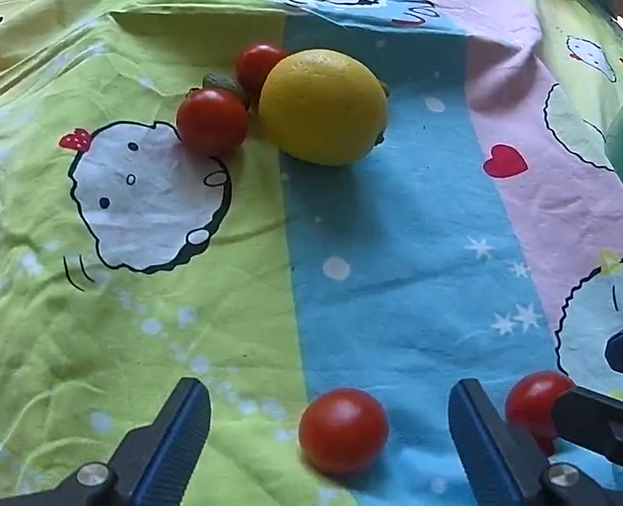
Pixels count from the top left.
the surface at 556,253 distance from the surface at 475,210: 5 centimetres.
closest to lens, the surface at 278,190 or the surface at 388,454: The surface at 388,454.
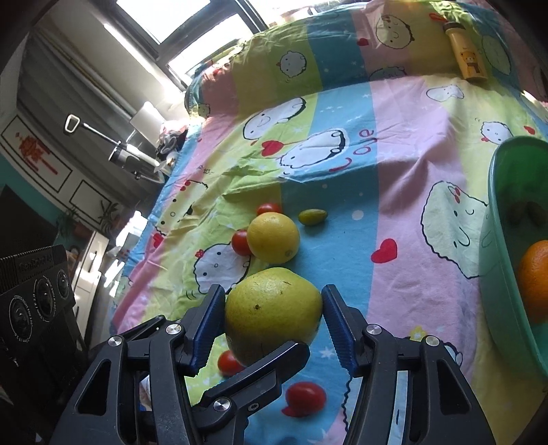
the surface at 189,346 distance from the surface at 308,411: 12 centimetres.
closest to lens, the surface at 240,200 or the surface at 189,346: The surface at 189,346.
